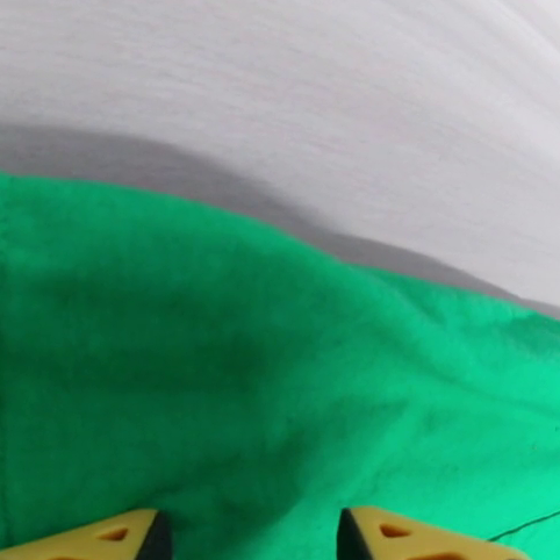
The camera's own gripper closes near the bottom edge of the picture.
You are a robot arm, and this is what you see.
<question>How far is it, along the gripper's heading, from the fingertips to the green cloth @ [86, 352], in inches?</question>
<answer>0.5 in.</answer>
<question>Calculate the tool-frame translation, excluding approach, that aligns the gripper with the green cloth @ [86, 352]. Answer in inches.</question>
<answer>Left by 1.1 in, up by 1.5 in.</answer>
